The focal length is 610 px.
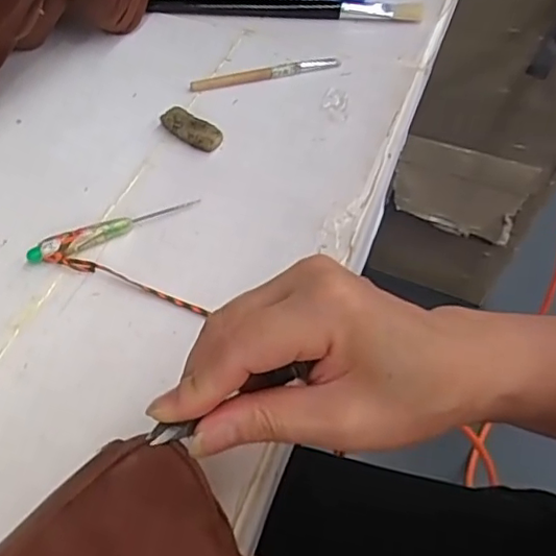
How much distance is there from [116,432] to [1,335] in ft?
0.295

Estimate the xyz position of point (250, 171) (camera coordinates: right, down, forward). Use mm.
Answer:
(-20, -77, 431)

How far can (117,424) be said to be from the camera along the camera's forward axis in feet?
1.051

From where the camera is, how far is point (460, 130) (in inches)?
39.16

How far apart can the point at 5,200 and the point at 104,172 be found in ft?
0.243

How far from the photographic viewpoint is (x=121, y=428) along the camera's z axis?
12.57 inches

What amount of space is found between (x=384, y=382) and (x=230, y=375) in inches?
2.20

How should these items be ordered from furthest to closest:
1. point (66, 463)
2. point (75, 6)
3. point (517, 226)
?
1. point (517, 226)
2. point (75, 6)
3. point (66, 463)

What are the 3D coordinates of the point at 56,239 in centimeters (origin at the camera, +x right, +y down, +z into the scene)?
(-14.0, -2.4, 36.7)

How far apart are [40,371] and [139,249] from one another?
99 millimetres

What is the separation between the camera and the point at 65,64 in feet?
1.625

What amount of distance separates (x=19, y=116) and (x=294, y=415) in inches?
13.99

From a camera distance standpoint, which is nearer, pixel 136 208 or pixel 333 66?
pixel 136 208

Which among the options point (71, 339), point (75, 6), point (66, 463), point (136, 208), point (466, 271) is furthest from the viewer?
point (466, 271)

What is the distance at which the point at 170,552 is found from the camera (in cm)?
21.3

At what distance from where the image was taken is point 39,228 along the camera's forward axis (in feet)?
1.279

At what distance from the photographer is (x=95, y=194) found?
0.412 m

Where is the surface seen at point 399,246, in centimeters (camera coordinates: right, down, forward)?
(24.2, -7.1, 130.9)

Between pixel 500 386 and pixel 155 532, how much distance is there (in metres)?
0.145

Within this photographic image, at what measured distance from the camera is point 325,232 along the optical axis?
0.401 metres

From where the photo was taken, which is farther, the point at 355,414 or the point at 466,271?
the point at 466,271

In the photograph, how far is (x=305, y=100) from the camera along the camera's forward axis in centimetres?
48.5

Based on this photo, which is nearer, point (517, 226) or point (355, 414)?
point (355, 414)
